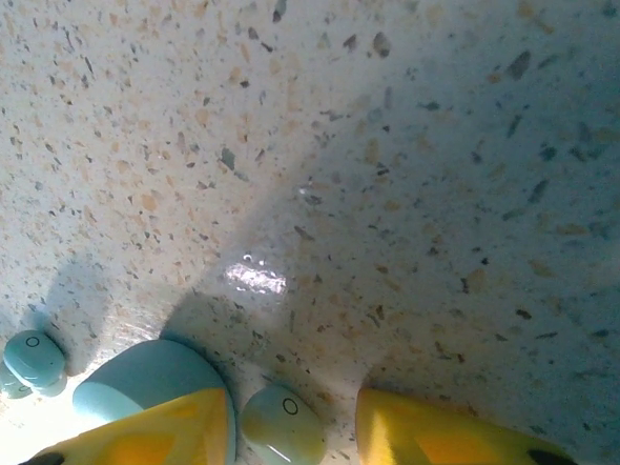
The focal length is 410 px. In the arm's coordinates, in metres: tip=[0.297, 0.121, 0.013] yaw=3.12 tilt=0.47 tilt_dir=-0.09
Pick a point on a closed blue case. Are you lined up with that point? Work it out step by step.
Closed blue case: at (142, 384)
Spot straight below the gripper: (296, 401)
Error right in the image ≈ -0.034 m
Error up in the image ≈ 0.002 m
Image right, in the arm's axes = (cos(yaw), sin(yaw)) = (cos(3.12), sin(3.12)) = (-1.000, 0.022)
Image up, in the arm's axes = (-sin(yaw), cos(yaw)) = (-0.022, -1.000)
Move = error right × image right + error up × image up = -0.034 × (-1.000, 0.022) + 0.002 × (-0.022, -1.000) = (0.034, -0.003) m
Target = tip + move = (0.297, 0.121) + (0.034, -0.003) = (0.331, 0.118) m
Distance to move = √(0.034² + (-0.003)²) = 0.034 m
Lined up (within 0.02 m)? 0.034 ≥ 0.02, so no
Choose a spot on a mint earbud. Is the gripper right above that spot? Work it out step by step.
Mint earbud: at (282, 433)
Spot straight below the gripper: (296, 401)
Error right in the image ≈ -0.002 m
Error up in the image ≈ -0.006 m
Image right, in the arm's axes = (cos(yaw), sin(yaw)) = (cos(3.12), sin(3.12)) = (-1.000, 0.022)
Image up, in the arm's axes = (-sin(yaw), cos(yaw)) = (-0.022, -1.000)
Move = error right × image right + error up × image up = -0.002 × (-1.000, 0.022) + (-0.006) × (-0.022, -1.000) = (0.002, 0.006) m
Target = tip + move = (0.297, 0.121) + (0.002, 0.006) = (0.299, 0.127) m
Distance to move = √(0.002² + 0.006²) = 0.006 m
Lined up (within 0.02 m)? 0.006 < 0.02, so yes
